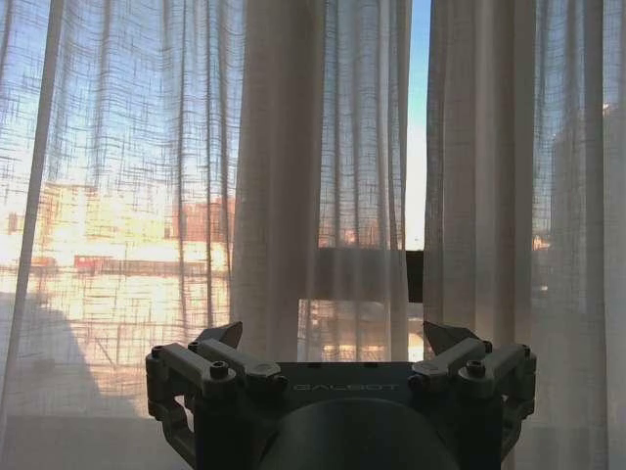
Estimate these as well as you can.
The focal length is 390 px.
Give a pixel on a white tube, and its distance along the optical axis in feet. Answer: Not found.
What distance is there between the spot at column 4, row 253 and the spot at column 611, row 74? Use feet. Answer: 7.6 ft.
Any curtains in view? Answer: Yes.
